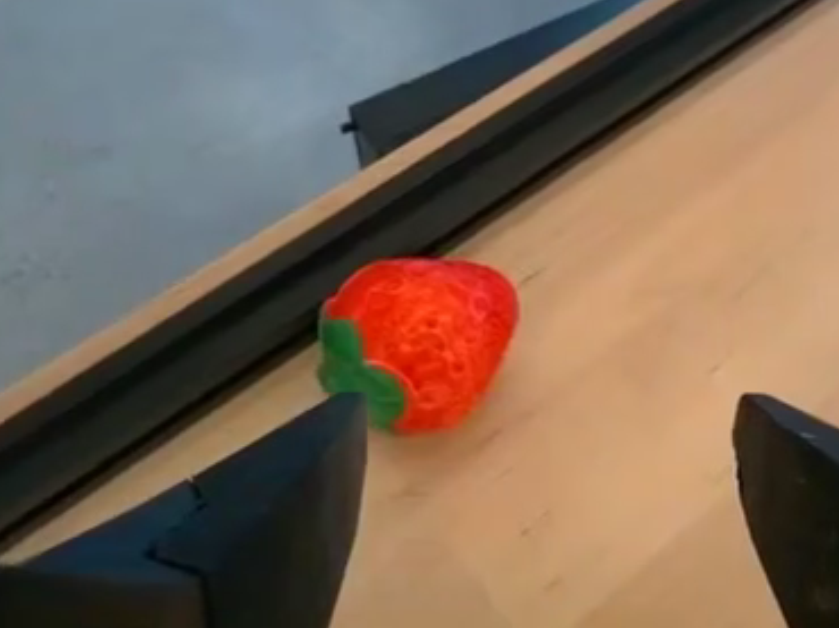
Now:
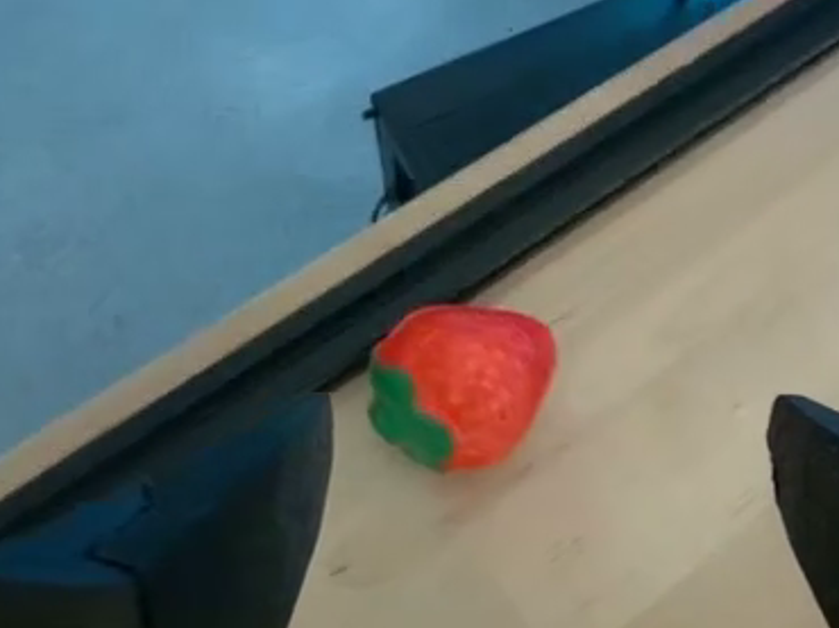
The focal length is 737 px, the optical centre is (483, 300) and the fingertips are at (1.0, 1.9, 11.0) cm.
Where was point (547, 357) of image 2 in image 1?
[508, 309]
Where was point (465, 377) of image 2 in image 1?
[417, 326]
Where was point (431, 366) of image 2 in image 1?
[381, 315]
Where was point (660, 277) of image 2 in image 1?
[630, 235]
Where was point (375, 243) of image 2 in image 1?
[329, 200]
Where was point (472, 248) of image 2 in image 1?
[431, 202]
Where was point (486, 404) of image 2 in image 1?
[440, 355]
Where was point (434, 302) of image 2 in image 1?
[390, 257]
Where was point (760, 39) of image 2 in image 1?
out of view
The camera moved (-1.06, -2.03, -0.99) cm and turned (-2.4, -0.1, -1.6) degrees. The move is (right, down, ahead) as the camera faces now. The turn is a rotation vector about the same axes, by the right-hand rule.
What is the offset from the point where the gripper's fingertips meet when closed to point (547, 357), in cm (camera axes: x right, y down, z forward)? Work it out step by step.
In image 1: (508, 309)
Lens distortion: small
Corrected for the turn = (508, 309) rotated by (2.4, 0.1, 1.6) degrees = (509, 279)
Parallax in y = 279 - 357 = -78 px
Pixels from centre = 279 - 300 = -21 px
Depth = (focal length * move down - pixels from centre * move ahead) / parallax = (737 * (-2.03) - (-21) * (-0.99)) / (-78) = (-1496.11 - 20.79) / (-78) = -1516.9 / (-78) = 19.4 cm
Right of the camera = (x - centre x) * depth / focal length = (547 - 483) * 19.4 / 737 = 1.7 cm
Down from the camera = (y - centre y) * depth / focal length = (357 - 300) * 19.4 / 737 = 1.5 cm
Offset = (right, down, depth) - fingertips = (1.7, 1.5, 19.4) - (1.0, 1.9, 11.0) = (0.7, -0.4, 8.4) cm
Between the fingers? no
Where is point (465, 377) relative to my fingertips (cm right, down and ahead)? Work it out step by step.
In image 1: (417, 326)
Lens distortion: small
Corrected for the turn = (417, 326) rotated by (2.4, 0.1, 1.6) degrees = (418, 293)
Parallax in y = 293 - 377 = -84 px
Pixels from centre = 293 - 300 = -7 px
Depth = (focal length * move down - pixels from centre * move ahead) / parallax = (737 * (-2.03) - (-7) * (-0.99)) / (-84) = (-1496.11 - 6.93) / (-84) = -1503.04 / (-84) = 17.9 cm
Right of the camera = (x - centre x) * depth / focal length = (465 - 483) * 17.9 / 737 = -0.4 cm
Down from the camera = (y - centre y) * depth / focal length = (377 - 300) * 17.9 / 737 = 1.9 cm
Offset = (right, down, depth) - fingertips = (-0.4, 1.9, 17.9) - (1.0, 1.9, 11.0) = (-1.4, 0.0, 6.9) cm
Between the fingers? no
